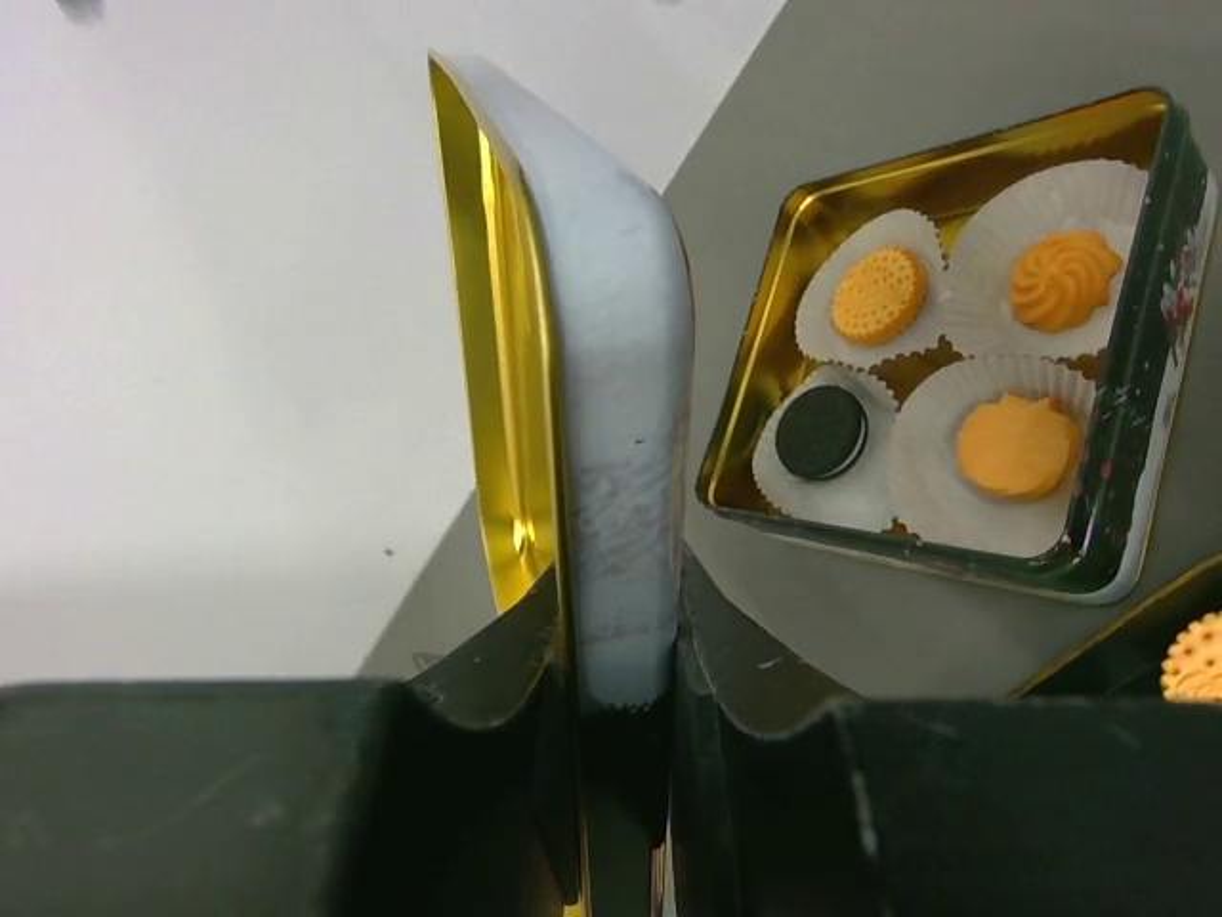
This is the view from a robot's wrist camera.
(1) Suppose the image is mirrored across its vertical midline. Is the dark round cookie then left or right of centre? Format: JSON
Solution: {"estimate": "left"}
(2) Scanning the photo from its right edge to its left, does the centre come after or before the dark round cookie? Format: JSON
Solution: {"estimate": "after"}
(3) Which side of the photo is the gold tin at (1138, 128) on, right or left? Format: JSON
Solution: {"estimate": "right"}
